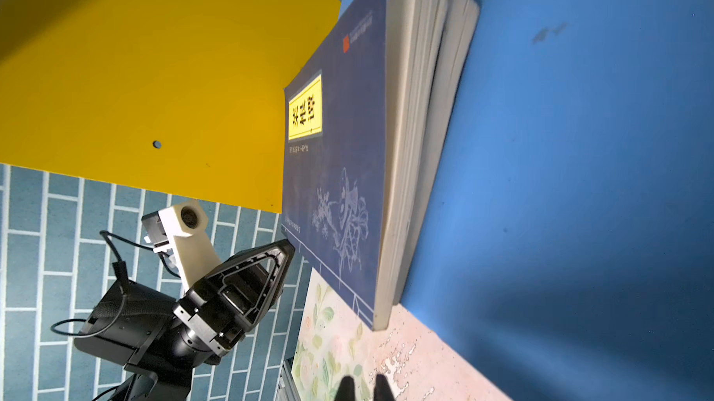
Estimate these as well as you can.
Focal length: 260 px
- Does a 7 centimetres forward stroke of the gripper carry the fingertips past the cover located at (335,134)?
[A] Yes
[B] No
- [B] No
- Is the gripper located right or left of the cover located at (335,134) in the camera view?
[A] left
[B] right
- [B] right
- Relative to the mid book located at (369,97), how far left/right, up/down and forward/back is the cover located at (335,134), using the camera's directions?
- 1.8 centimetres left, 0.2 centimetres down, 3.7 centimetres forward
